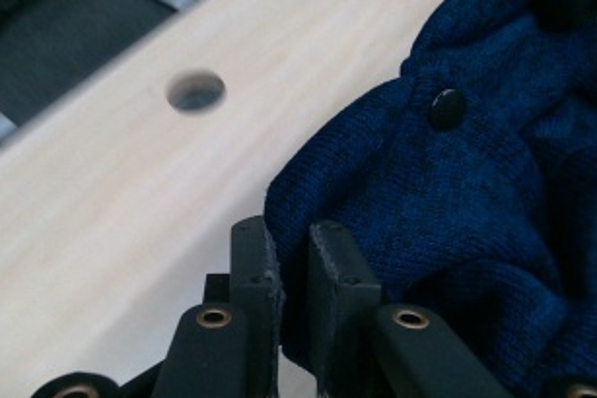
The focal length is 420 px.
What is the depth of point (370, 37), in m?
0.374
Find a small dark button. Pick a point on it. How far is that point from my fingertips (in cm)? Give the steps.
Where the fingertips would meet: at (284, 253), depth ≈ 11.4 cm
Small dark button: at (448, 107), depth ≈ 11.9 cm
Forward = object depth − fingertip depth = 11.9 − 11.4 = 0.5 cm
Right of the fingertips ≈ 4.7 cm
Down from the fingertips ≈ -4.1 cm
Total distance = √(forward² + right² + down²) = √(0.5² + 4.7² + (-4.1)²) = 6.3 cm
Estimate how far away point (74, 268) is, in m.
0.288
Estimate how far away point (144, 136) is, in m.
0.341
